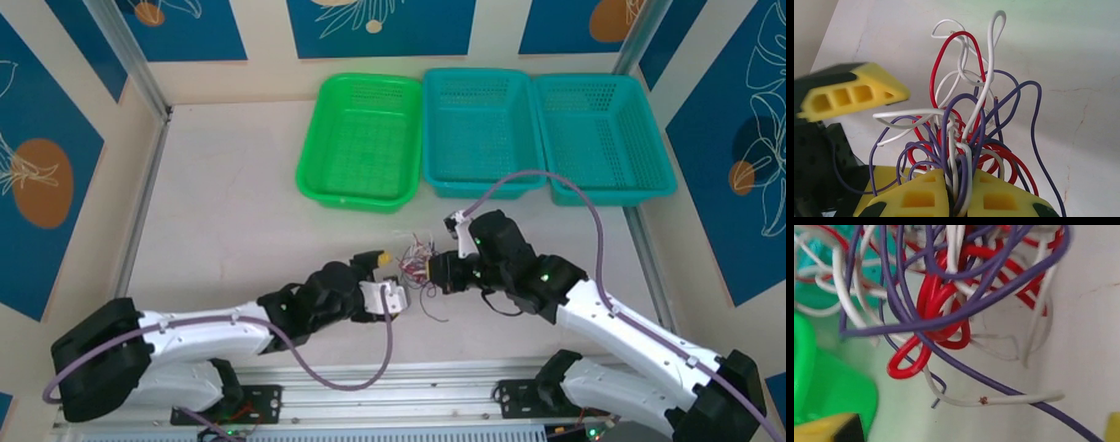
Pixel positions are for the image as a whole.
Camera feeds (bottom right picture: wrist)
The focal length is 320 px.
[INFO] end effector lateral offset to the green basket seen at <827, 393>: 12.1 centimeters to the left
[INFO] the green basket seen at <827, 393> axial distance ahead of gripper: 12.3 centimeters
